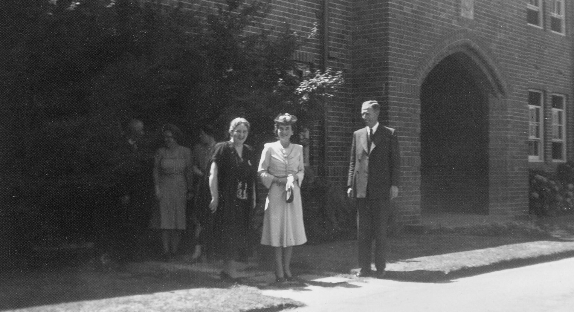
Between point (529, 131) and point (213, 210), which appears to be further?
point (529, 131)

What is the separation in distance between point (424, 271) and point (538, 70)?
11.5 m

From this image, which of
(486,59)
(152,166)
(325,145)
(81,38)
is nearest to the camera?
(81,38)

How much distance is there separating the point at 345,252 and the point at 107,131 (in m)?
4.24

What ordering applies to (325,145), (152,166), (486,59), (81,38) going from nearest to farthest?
(81,38) < (152,166) < (325,145) < (486,59)

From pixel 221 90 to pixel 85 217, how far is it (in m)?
2.27

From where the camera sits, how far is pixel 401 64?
14.5m

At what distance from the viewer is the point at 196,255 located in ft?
32.8

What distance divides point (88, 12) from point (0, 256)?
278cm

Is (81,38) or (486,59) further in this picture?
(486,59)

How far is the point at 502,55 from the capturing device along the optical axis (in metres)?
17.5

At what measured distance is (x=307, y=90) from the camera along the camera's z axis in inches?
422

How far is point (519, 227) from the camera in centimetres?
1477

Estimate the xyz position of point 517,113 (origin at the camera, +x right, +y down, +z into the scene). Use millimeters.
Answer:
(5111, -947, 17875)

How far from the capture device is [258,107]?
10.0 meters

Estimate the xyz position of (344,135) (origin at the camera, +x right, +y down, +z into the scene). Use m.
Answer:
(1.04, -0.37, 14.60)

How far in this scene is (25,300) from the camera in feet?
23.4

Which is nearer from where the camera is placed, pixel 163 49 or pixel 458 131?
pixel 163 49

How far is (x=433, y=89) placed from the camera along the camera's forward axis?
17.8 metres

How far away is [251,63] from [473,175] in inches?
334

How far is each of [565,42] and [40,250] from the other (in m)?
16.4

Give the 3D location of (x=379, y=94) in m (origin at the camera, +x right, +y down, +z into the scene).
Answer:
(1.63, -1.09, 14.26)

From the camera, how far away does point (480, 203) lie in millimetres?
17250
